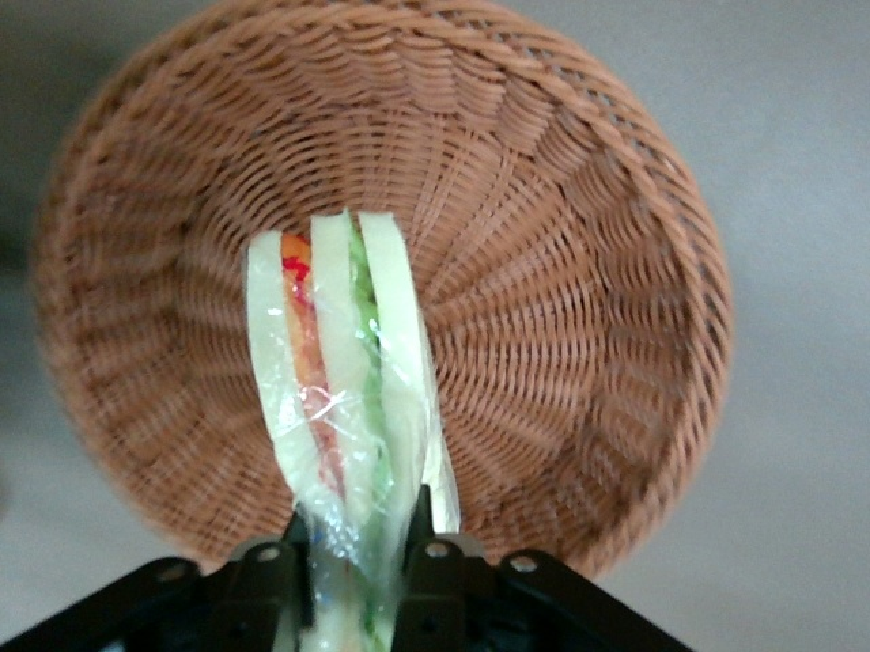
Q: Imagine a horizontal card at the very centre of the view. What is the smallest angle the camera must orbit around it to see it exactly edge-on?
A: 68°
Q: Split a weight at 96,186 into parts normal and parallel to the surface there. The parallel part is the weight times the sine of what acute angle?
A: 58°
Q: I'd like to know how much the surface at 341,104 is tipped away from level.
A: 39°
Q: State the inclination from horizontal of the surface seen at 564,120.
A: 62°
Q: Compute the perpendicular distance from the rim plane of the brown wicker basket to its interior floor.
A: 42 mm
